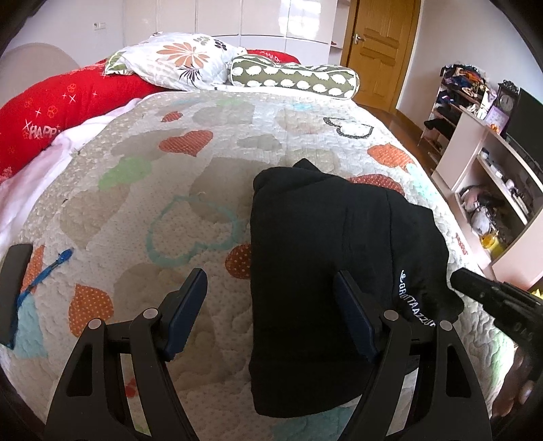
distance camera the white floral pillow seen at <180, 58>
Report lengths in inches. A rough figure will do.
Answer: 18 inches
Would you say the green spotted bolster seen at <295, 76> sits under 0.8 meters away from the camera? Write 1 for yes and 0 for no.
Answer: 1
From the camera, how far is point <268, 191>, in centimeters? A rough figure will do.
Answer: 17 centimeters
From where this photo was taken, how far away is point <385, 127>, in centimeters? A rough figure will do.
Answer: 44 centimeters
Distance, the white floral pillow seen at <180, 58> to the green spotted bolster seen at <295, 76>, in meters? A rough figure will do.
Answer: 0.37 meters
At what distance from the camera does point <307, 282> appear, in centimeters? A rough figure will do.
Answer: 12 centimeters
